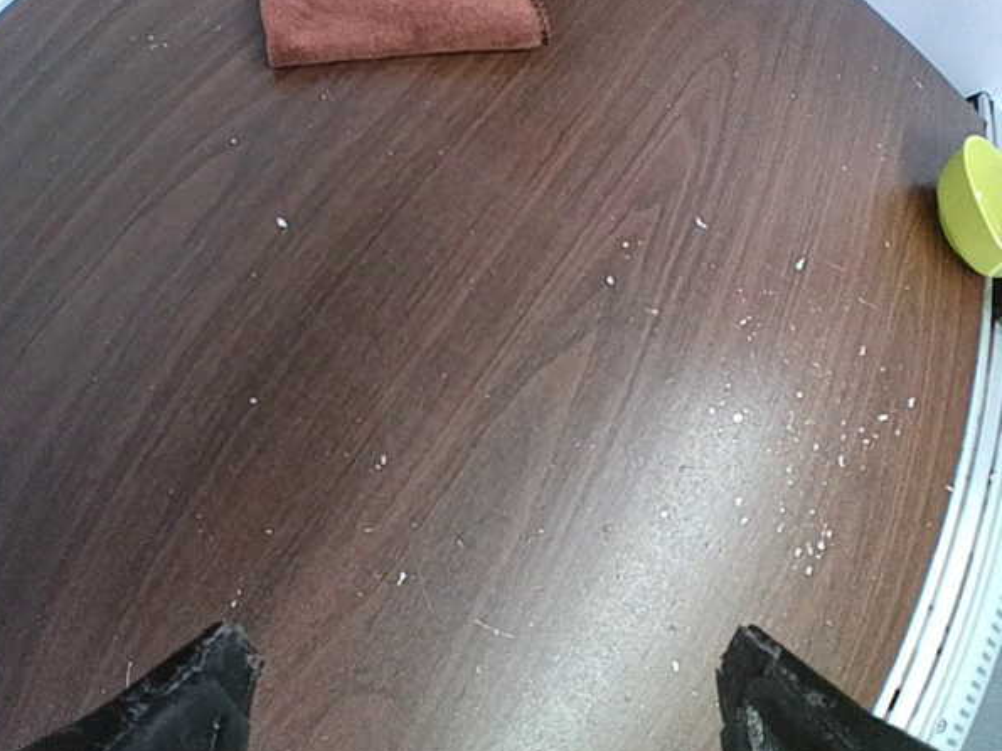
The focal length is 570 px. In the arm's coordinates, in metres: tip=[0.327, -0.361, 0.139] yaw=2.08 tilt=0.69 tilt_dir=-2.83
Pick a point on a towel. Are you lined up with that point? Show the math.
Towel: pixel (334, 7)
Spot straight below the gripper: (432, 584)
Error right in the picture ≈ -0.060 m
Error up in the picture ≈ 0.266 m
Picture right, in the arm's axes = (cos(yaw), sin(yaw)) = (cos(2.08), sin(2.08)) = (-0.487, 0.873)
Picture up, in the arm's axes = (-sin(yaw), cos(yaw)) = (-0.873, -0.487)
Move = error right * picture right + error up * picture up = -0.060 * (-0.487, 0.873) + 0.266 * (-0.873, -0.487) = (-0.203, -0.182) m
Target = tip + move = (0.327, -0.361) + (-0.203, -0.182) = (0.124, -0.543) m
Distance to move = sqrt((-0.203)^2 + (-0.182)^2) = 0.273 m
Lined up (within 0.02 m)? 0.273 >= 0.02, so no
